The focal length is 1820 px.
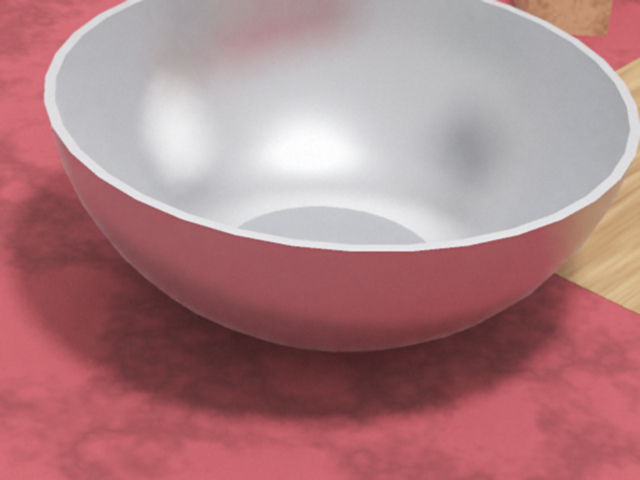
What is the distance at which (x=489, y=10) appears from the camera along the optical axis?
0.601 m

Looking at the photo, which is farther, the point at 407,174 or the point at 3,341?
the point at 407,174

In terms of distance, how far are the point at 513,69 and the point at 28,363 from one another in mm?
188

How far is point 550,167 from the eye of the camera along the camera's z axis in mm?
579

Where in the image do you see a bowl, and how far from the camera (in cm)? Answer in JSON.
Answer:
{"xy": [340, 158], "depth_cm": 61.5}

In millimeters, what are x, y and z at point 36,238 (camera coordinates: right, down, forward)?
(-91, 0, 583)

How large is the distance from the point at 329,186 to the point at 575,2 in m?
0.174

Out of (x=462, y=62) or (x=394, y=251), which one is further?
(x=462, y=62)

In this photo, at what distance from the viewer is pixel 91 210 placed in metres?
0.511

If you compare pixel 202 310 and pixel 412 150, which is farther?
pixel 412 150

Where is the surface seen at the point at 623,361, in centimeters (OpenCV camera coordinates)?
(9.1, 3.6, 54.6)

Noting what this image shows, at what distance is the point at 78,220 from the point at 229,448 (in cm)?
12.6

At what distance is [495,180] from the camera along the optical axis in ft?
1.949

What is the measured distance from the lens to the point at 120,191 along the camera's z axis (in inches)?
19.10

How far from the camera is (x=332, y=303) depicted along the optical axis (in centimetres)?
48.2

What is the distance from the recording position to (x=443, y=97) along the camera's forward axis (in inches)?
24.10

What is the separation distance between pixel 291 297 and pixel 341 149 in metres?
0.142

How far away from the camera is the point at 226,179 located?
60.2 cm
